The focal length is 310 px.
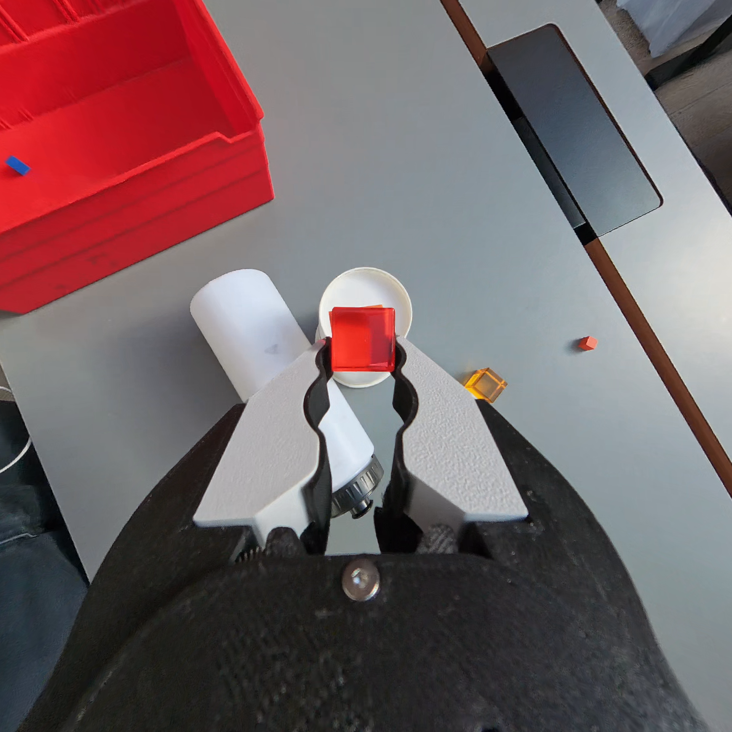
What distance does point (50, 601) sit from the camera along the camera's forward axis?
0.253m

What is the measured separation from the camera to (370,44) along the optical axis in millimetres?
349

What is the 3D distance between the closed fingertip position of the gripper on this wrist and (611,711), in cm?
13.2

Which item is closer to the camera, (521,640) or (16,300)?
(521,640)

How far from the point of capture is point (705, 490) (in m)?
0.312

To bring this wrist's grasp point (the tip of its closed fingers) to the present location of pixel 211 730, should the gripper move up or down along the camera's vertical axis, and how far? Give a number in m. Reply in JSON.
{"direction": "down", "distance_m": 0.057}

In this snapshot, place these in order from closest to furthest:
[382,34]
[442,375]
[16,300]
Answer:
[442,375] < [16,300] < [382,34]

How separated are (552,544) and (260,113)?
0.959 feet

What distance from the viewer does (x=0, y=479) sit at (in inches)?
10.51

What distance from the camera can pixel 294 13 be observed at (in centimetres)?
34.8

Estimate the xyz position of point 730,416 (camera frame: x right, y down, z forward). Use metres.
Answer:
(0.383, 0.053, 0.323)

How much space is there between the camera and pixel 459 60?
1.161ft

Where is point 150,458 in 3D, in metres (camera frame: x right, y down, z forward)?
(-0.201, 0.087, 0.286)

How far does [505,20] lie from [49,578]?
73.7 cm

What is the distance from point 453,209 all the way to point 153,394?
1.180ft

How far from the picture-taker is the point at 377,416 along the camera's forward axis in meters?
0.303

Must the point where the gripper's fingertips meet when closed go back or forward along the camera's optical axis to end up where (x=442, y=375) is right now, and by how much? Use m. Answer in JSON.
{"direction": "back", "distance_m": 0.048}

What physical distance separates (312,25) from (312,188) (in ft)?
0.647

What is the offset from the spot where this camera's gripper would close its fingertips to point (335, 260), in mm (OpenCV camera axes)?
(-30, -97, 166)

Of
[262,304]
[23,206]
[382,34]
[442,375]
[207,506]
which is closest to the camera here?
[207,506]

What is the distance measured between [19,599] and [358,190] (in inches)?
18.08

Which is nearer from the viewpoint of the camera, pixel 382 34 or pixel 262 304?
pixel 262 304

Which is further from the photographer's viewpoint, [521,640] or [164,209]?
[164,209]

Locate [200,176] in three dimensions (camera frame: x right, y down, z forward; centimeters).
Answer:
(-13.1, -15.0, 24.3)

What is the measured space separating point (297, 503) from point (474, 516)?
0.125 ft

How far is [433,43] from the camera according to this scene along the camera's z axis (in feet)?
1.162

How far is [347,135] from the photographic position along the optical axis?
335 millimetres
